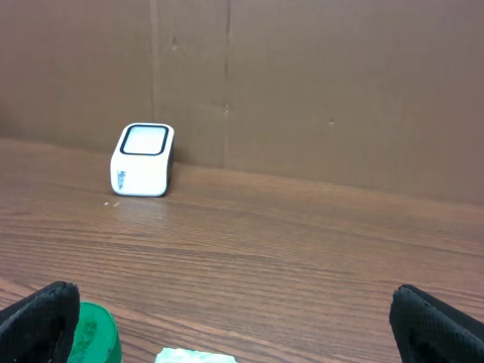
<question>Horizontal and vertical move so the jaws point at the lid at [96, 342]?</question>
<answer>In its own frame, the gripper should go toward the lid at [96, 342] by 84 millimeters left and 99 millimeters down.</answer>
<question>Determine if the end effector, advanced 30 millimeters along its pointing direction, would still be short of the lid at [96, 342]. Write 1 for yes and 0 for no.</question>
<answer>1</answer>
